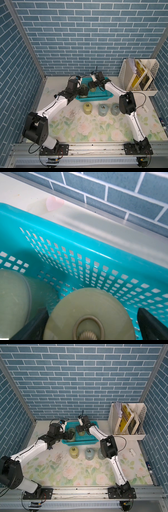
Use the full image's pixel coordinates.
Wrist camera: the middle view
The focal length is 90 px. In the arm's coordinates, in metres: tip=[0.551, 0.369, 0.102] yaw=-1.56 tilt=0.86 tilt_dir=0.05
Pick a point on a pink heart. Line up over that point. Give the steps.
Pink heart: at (54, 203)
Going straight down, the gripper lands at: (94, 312)
Offset right in the picture ≈ -0.113 m
Offset up in the picture ≈ 0.254 m
Picture right, in the arm's axes = (cos(yaw), sin(yaw)) = (cos(-1.56), sin(-1.56)) = (0.011, -1.000)
Picture up, in the arm's axes = (-sin(yaw), cos(yaw)) = (1.000, 0.011)
Move = offset right · picture right + offset up · picture up = -0.113 · (0.011, -1.000) + 0.254 · (1.000, 0.011) = (0.253, 0.116) m
Goal = tip + move = (0.551, 0.369) + (0.253, 0.116) = (0.804, 0.485) m
Distance to move = √(0.253² + 0.116²) = 0.278 m
Lined up already (within 0.02 m)? 0.278 ≥ 0.02, so no
